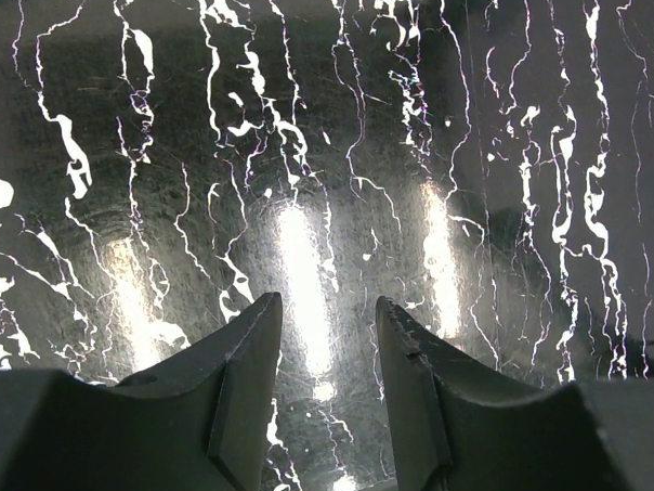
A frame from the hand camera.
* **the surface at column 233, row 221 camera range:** 11.9 inches
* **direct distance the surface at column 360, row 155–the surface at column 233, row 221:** 4.2 inches
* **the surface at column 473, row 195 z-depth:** 13.8 inches
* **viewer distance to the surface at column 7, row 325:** 10.6 inches
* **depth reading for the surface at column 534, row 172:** 14.4 inches
